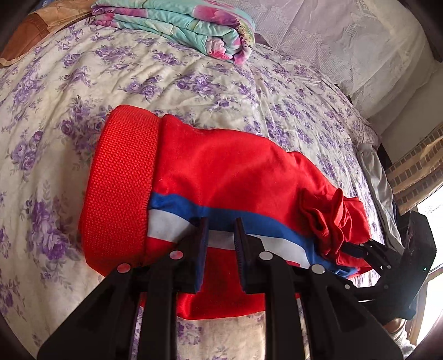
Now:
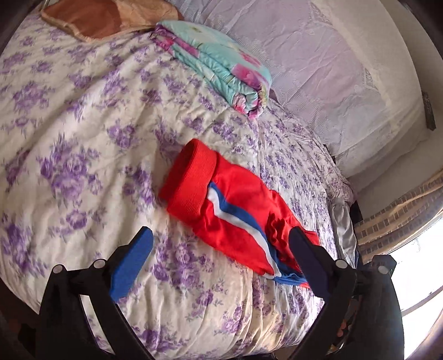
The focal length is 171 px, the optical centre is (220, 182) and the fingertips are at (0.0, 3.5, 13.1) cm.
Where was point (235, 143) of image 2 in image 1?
[219, 95]
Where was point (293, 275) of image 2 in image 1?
[339, 272]
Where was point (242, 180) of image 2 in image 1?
[234, 157]
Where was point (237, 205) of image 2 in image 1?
[232, 208]
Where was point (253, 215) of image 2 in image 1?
[266, 210]
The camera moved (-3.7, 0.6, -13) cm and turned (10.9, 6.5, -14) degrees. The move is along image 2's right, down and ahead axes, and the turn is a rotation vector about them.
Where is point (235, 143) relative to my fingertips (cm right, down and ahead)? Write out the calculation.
Same point in image 1: (219, 95)
Lens distortion: small
Corrected for the turn = (219, 95) rotated by (-10.9, -6.5, 14) degrees = (216, 132)
Shift in x = 216 − 235 = -19 px
Pixels from centre = 216 − 220 = -4 px
Depth = (focal length × move right − pixels from centre × move ahead) ÷ shift = (171 × (-3.7) − (-4) × (-13)) ÷ (-19) = (-632.7 − 52) ÷ (-19) = -684.7 ÷ (-19) = 36.0 cm
Right of the camera ≈ 3.4 cm
Down from the camera ≈ -8.3 cm
From the fingertips = (right, down, depth) − fingertips = (3.4, -8.3, 36.0) − (0.0, 3.5, 13.1) = (3.4, -11.8, 22.9) cm
Between the fingers? no
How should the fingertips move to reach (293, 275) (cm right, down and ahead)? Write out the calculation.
Same point in image 1: (339, 272)
Lens distortion: too large to triangulate
Estimated depth ≈ 28.1 cm
Right of the camera ≈ 14.6 cm
Down from the camera ≈ 18.7 cm
From the fingertips = (right, down, depth) − fingertips = (14.6, 18.7, 28.1) − (0.0, 3.5, 13.1) = (14.6, 15.2, 15.0) cm
Between the fingers? no
